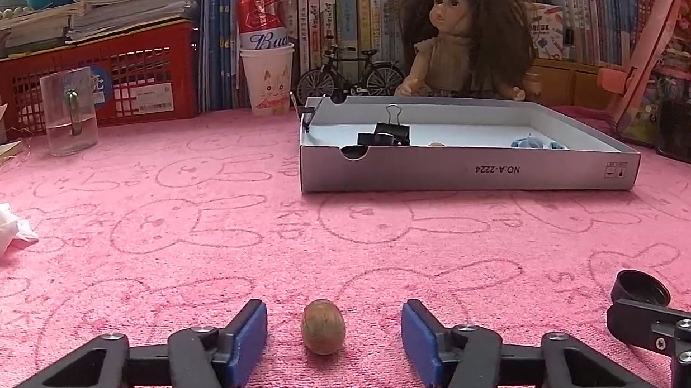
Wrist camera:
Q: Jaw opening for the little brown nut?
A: 1.7 cm
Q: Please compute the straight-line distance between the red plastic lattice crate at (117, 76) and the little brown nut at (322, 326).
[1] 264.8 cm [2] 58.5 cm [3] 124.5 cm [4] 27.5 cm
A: 2
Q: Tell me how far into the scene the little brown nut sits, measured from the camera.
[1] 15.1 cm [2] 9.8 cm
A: 1
